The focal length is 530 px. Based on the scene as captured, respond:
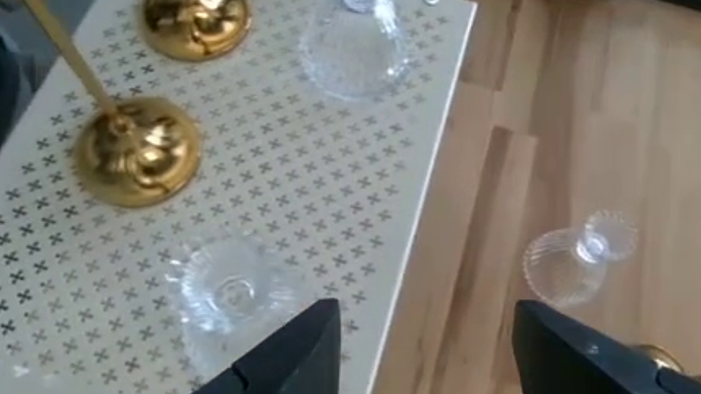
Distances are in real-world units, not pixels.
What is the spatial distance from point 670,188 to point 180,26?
44.7 centimetres

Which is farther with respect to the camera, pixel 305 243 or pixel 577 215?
pixel 577 215

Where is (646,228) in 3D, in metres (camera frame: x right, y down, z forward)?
(0.274, 0.029, 0.467)

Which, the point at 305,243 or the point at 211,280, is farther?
the point at 305,243

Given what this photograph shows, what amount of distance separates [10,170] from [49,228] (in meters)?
0.043

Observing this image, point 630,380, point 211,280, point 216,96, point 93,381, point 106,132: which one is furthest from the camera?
point 216,96

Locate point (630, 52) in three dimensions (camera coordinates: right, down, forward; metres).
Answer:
(0.297, -0.153, 0.547)

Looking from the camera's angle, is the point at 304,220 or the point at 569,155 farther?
the point at 569,155

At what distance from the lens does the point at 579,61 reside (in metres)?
0.541

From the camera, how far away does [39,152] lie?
305mm

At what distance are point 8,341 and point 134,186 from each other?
0.096m

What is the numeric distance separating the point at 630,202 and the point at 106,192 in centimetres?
43.5

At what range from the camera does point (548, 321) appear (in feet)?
0.290

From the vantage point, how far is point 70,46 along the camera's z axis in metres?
0.224

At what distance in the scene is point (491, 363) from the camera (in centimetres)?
41.6

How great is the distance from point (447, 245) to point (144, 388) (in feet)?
0.910

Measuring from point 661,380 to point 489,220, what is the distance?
409mm

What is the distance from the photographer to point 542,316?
9.1cm

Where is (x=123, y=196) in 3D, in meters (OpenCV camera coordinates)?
(-0.121, 0.000, 0.289)

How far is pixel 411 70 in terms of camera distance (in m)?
0.338

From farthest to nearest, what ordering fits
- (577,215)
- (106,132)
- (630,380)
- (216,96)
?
(577,215) > (216,96) > (106,132) > (630,380)

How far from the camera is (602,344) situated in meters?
0.079

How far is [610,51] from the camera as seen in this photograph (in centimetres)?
54.8
